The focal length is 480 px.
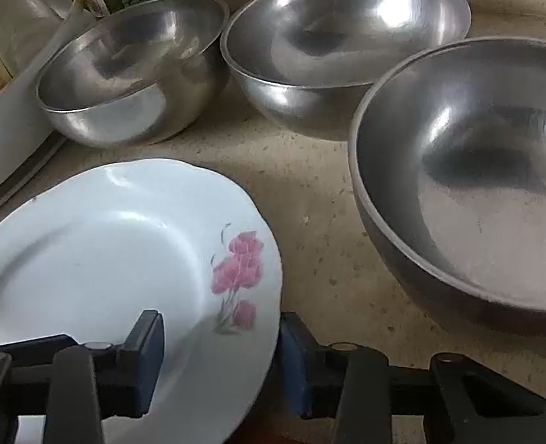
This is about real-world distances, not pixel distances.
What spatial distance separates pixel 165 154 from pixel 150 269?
81mm

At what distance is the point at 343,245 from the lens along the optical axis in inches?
7.45

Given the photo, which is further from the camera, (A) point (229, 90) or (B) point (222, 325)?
(A) point (229, 90)

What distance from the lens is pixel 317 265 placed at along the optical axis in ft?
0.610

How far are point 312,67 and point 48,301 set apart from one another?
0.166m

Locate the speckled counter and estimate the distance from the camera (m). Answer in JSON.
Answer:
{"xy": [315, 208], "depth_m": 0.204}

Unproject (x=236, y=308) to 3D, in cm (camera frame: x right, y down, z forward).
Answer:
(-1.2, 2.9, 16.2)

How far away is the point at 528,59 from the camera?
0.149 metres

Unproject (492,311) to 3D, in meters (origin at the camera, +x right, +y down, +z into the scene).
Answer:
(0.050, 0.020, 0.101)

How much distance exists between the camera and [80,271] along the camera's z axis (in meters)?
0.201

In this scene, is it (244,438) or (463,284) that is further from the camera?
(244,438)

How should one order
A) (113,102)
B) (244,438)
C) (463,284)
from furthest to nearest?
(113,102) > (244,438) > (463,284)

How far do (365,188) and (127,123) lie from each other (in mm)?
136

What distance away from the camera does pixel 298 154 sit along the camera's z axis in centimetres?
22.8

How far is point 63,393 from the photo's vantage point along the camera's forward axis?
7.2 centimetres

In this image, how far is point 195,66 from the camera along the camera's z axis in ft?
0.700

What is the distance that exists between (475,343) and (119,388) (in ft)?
0.377

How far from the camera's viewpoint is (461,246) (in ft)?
0.545
